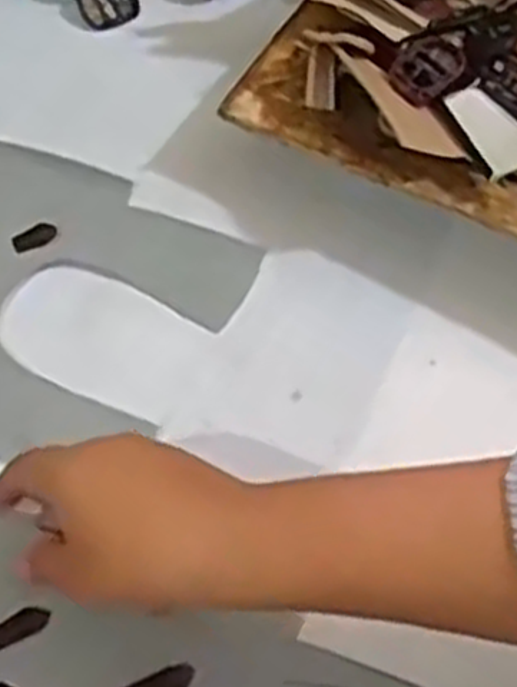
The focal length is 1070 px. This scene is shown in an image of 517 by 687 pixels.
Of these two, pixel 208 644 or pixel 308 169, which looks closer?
pixel 208 644

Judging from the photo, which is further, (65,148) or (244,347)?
(65,148)

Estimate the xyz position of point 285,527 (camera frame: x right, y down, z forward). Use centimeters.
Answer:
(1.0, 6.5, 39.1)

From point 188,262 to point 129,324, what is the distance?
1.73 inches

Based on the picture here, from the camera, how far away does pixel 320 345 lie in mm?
529

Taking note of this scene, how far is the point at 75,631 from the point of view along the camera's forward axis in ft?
1.535

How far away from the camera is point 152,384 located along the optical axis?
1.722ft

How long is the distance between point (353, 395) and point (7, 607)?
0.177 metres

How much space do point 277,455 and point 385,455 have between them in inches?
2.00

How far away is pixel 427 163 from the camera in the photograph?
504 millimetres

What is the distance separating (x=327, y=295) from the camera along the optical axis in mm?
540

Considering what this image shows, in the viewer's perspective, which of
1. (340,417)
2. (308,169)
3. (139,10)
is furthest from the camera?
(139,10)

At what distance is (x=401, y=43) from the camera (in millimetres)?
519

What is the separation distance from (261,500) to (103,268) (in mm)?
192

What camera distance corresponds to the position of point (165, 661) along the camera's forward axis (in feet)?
1.518

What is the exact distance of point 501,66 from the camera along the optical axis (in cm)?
50.4

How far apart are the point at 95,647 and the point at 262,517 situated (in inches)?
4.56

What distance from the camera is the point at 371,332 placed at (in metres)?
0.531

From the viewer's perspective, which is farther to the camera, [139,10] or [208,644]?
[139,10]

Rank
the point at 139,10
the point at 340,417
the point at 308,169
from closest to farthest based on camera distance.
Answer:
the point at 340,417 < the point at 308,169 < the point at 139,10

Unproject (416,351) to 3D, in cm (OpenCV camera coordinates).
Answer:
(7.7, 0.4, 52.5)

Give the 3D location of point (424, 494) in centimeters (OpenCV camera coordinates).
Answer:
(5.9, 5.3, 38.2)

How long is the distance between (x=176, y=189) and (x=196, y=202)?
1.3cm
